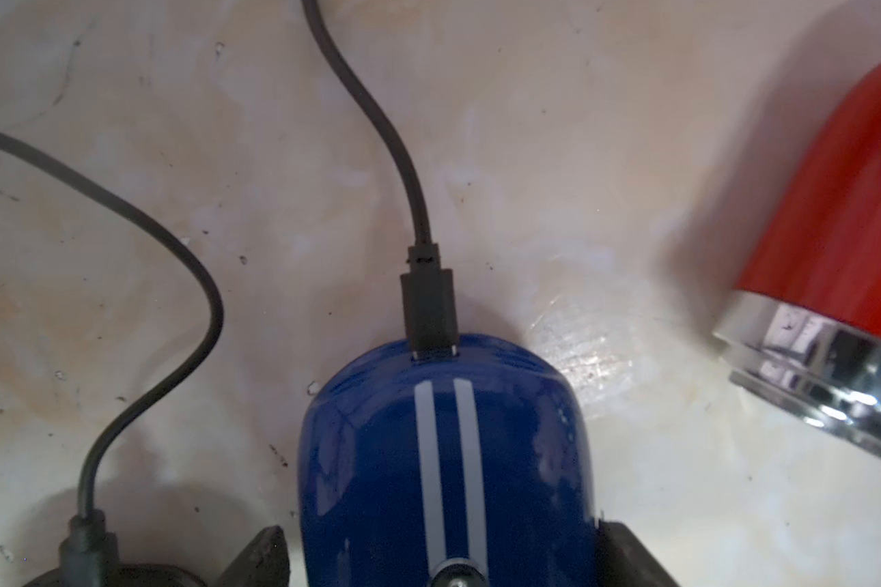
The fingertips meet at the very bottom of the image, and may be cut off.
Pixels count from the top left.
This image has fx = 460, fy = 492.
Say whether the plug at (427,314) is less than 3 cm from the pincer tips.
nope

